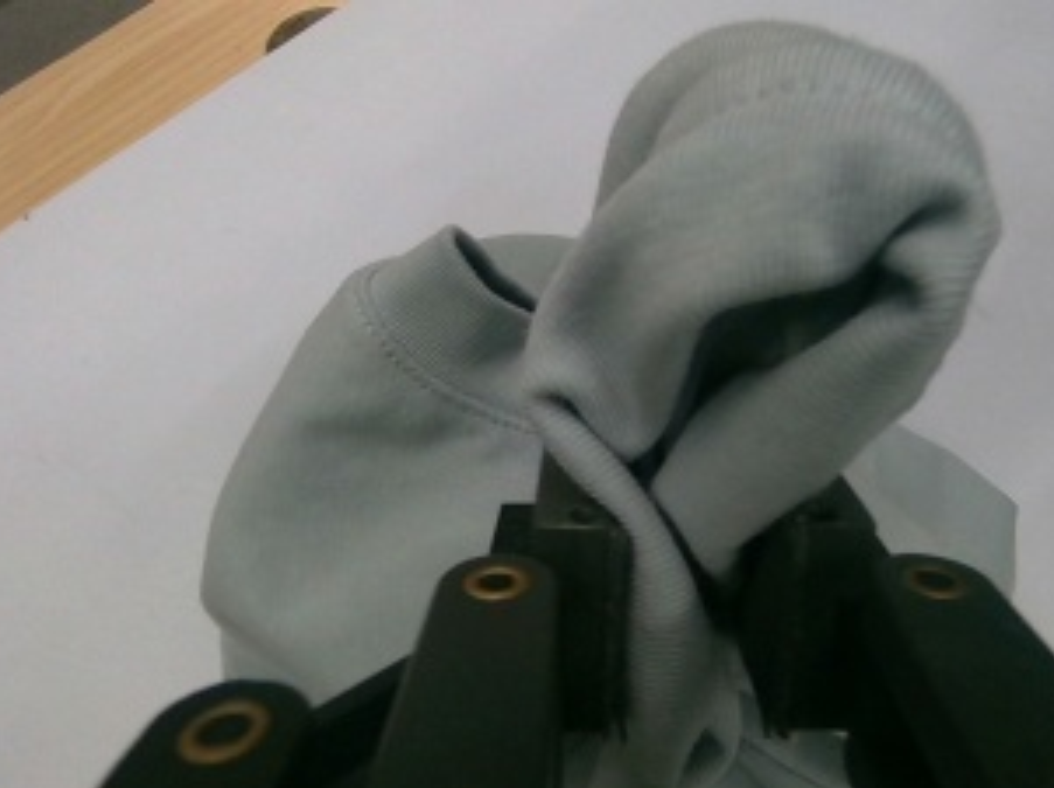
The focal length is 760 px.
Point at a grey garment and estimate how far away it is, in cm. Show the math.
Pixel: (751, 309)
Edge pixels: (527, 356), (826, 486)
Size in the image = √((826 - 527)² + (486 - 356)²) = 326 px
Real size ≈ 3.7 cm
Depth = focal length · real size / size in the image = 760 · 3.7 / 326 = 8.6 cm
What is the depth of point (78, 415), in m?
0.265
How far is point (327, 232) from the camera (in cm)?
29.1
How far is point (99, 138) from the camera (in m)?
0.340
